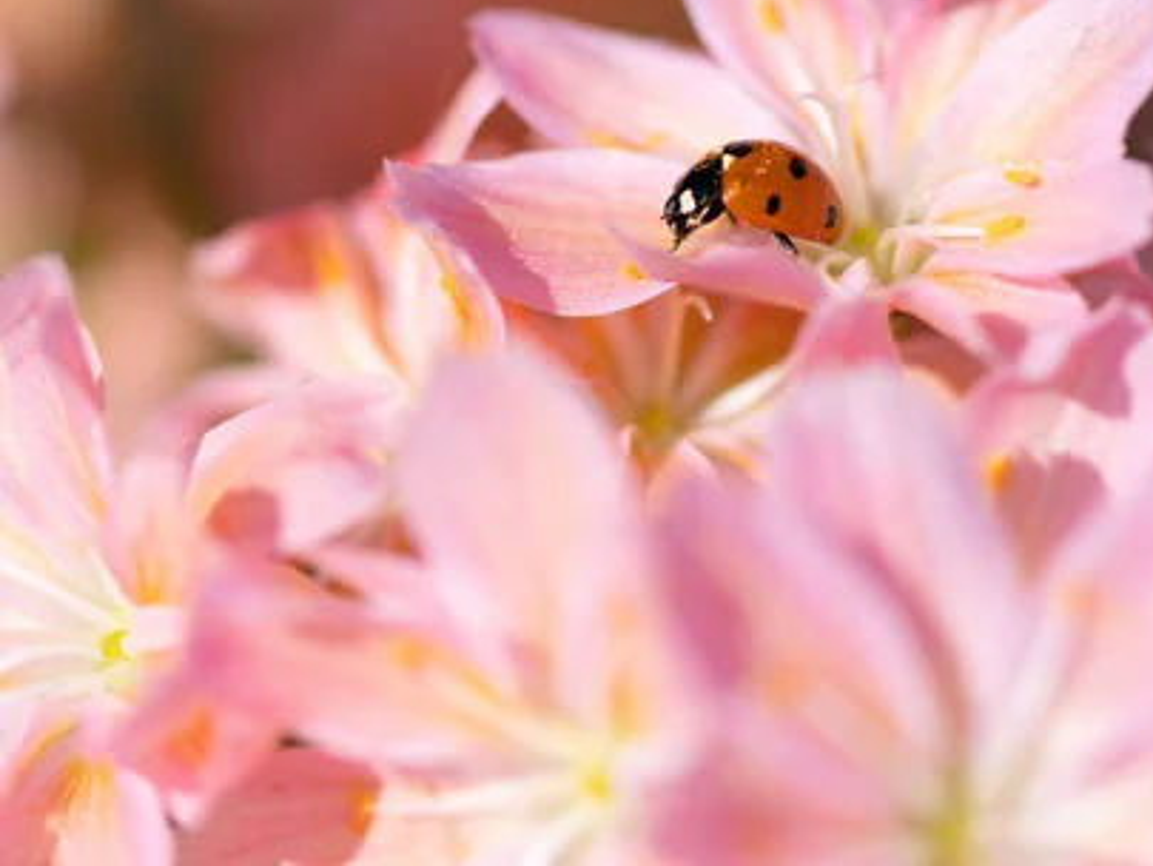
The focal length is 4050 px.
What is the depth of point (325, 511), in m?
0.150
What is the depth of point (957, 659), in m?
0.141
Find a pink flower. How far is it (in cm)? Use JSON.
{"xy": [861, 98], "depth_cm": 17.2}
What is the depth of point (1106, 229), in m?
0.155
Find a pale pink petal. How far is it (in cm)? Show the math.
Pixel: (903, 505)
Endpoints: (809, 380), (1012, 648)
Size in pixels = sqrt((1012 - 809)^2 + (648 - 380)^2) = 336 px
Physical size: about 1.1 cm
Distance = focal length * physical size / size in pixels = 4050 * 1.1 / 336 = 13.3 cm
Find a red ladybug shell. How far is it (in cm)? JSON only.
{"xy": [781, 192], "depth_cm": 16.4}
